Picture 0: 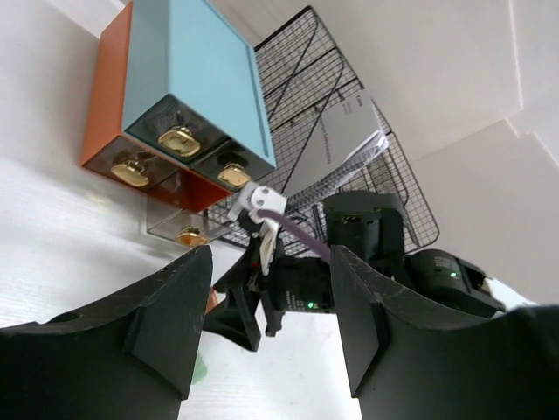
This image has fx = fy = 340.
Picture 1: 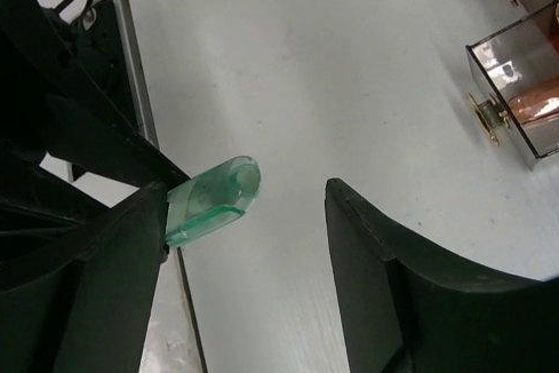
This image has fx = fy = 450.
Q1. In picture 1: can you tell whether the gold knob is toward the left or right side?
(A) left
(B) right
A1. B

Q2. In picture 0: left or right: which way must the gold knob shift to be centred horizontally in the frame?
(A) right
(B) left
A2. A

